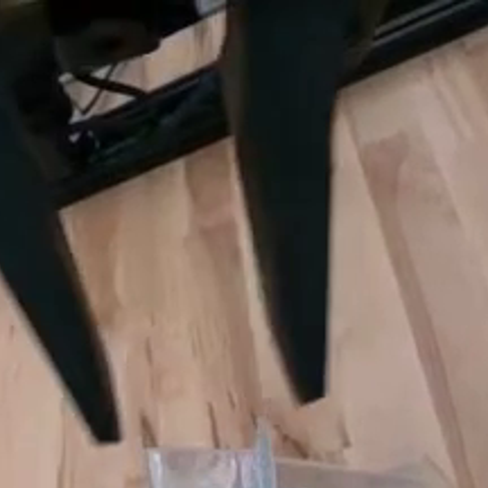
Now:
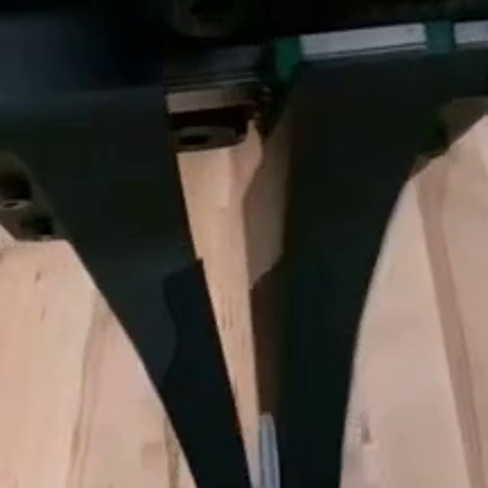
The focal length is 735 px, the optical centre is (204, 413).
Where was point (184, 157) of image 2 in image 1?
[141, 193]
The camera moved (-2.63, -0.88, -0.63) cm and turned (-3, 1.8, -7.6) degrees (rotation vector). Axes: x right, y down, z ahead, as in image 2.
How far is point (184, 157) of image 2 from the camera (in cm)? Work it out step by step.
Match in image 1: (141, 193)
Lens distortion: small
Without the rotation = (141, 193) rotated by (3, -1.8, 7.6) degrees = (149, 142)
Disparity in x = 149 − 184 = -35 px
Pixels from centre = 149 − 204 = -55 px
Depth = (focal length × move right − pixels from centre × move ahead) / disparity = (735 × (-2.63) − (-55) × (-0.63)) / (-35) = (-1933.05 − 34.65) / (-35) = -1967.7 / (-35) = 56.2 cm
